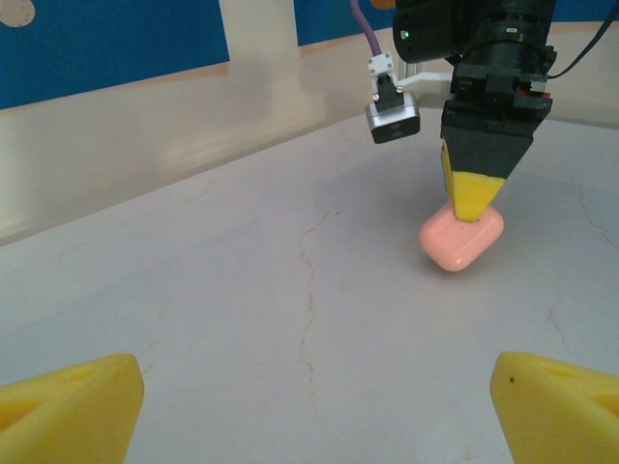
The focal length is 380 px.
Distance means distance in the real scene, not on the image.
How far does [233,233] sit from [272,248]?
5.2cm

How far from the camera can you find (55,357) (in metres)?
0.266

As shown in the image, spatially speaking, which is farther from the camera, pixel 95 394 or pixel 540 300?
pixel 540 300

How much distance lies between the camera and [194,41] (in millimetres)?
494

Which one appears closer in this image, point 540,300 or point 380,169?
point 540,300

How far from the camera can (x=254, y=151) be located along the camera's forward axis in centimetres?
61.0

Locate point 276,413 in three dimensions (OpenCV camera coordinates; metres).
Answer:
(-0.020, 0.104, 0.215)

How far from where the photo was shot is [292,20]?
57.6cm

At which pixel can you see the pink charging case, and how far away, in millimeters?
[462, 242], 279 millimeters

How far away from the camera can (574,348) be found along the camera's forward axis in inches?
9.11

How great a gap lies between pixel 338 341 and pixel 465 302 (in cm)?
9.8

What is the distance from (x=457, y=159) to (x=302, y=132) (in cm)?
42.5

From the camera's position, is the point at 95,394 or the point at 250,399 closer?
the point at 95,394

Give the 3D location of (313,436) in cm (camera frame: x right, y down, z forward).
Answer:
(0.2, 11.0, 20.2)

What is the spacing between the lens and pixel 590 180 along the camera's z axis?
406 millimetres

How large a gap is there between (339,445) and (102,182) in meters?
0.431

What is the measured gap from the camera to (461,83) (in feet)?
0.859

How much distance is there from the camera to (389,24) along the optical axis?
27.95 inches
